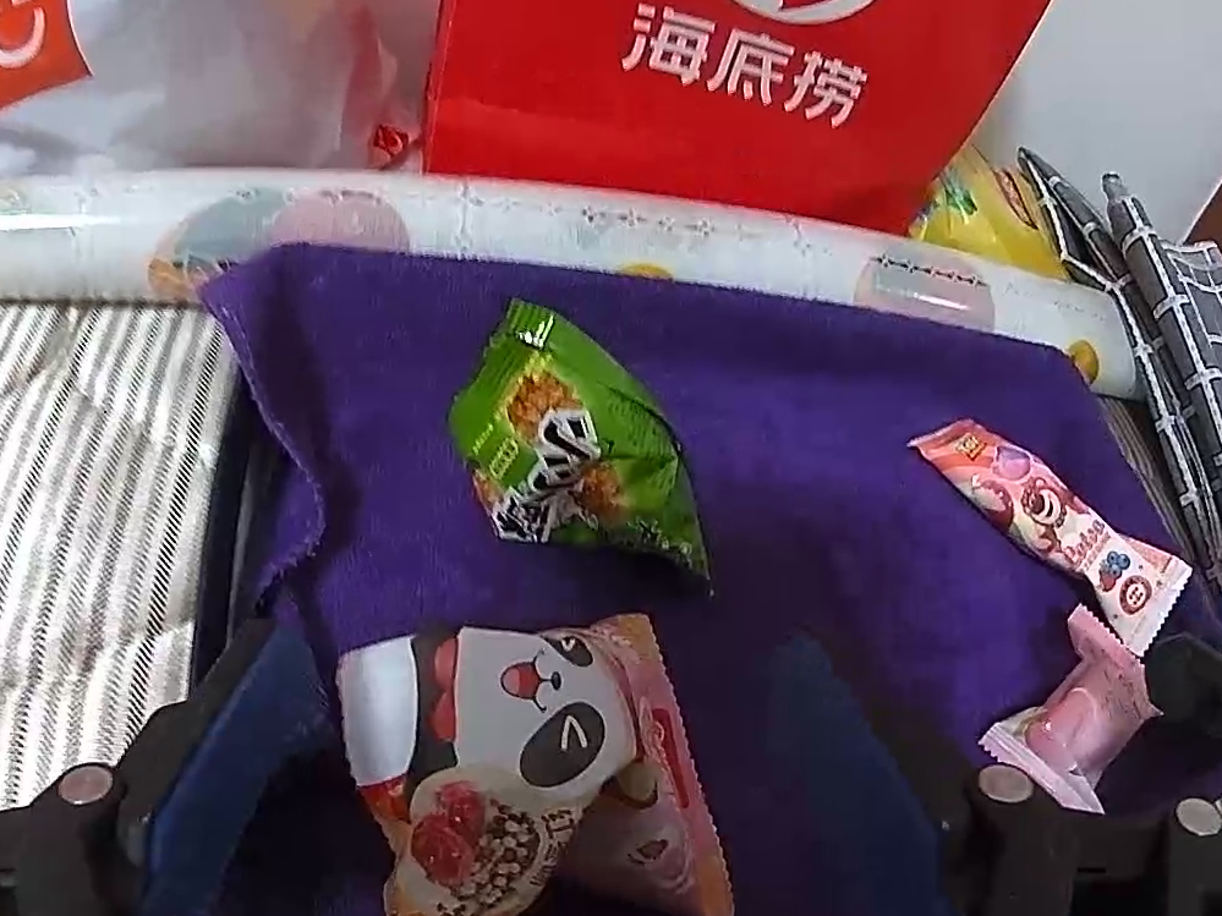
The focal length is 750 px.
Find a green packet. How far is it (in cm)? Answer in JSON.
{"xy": [568, 445], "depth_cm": 17.1}
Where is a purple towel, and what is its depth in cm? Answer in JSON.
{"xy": [839, 539], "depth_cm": 22.3}
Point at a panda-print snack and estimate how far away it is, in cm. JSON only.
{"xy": [507, 760], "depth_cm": 10.9}
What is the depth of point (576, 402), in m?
0.17
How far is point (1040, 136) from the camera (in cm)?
40.9
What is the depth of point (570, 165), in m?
0.28
